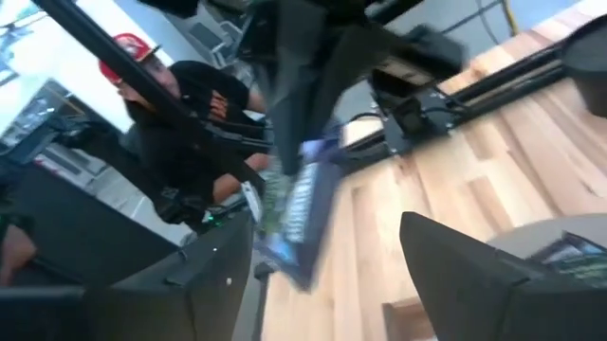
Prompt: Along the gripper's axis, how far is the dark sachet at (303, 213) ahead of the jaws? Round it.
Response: 3 centimetres

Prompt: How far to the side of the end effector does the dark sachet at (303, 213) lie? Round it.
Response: left 1 centimetre

